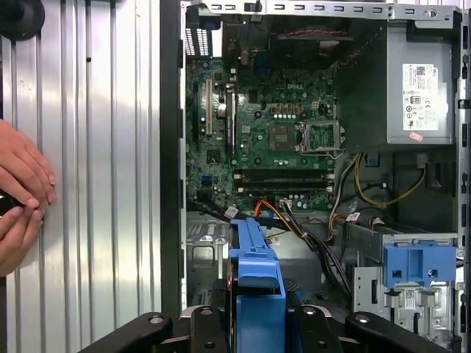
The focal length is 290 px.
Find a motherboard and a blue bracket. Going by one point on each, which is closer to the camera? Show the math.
Motherboard: at (263, 134), depth ≈ 47.9 cm
Blue bracket: at (260, 309), depth ≈ 12.6 cm
Compare the depths: 12.6 < 47.9
Closer to the camera: blue bracket
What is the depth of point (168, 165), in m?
0.313
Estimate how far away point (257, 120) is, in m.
0.478
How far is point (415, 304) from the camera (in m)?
0.341
